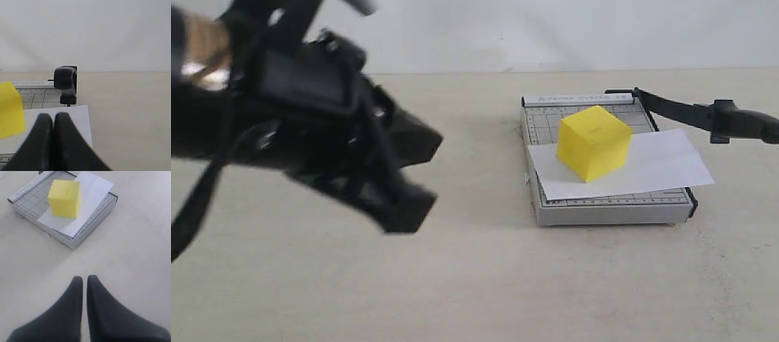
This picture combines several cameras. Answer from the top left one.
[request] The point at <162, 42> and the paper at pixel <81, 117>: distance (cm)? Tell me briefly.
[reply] 31.0 cm
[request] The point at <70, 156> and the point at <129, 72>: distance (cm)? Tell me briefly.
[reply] 62.6 cm
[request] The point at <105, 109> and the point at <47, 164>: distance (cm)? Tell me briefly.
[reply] 47.6 cm
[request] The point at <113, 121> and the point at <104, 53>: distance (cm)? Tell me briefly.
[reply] 21.1 cm
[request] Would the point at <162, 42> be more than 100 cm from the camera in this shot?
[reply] no
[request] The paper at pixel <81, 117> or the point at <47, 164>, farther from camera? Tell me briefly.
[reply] My answer is the paper at pixel <81, 117>.
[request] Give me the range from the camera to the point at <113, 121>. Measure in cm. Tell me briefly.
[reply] Depth: 52.2 cm.
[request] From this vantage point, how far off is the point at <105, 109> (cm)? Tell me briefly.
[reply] I'd say 55.5 cm.
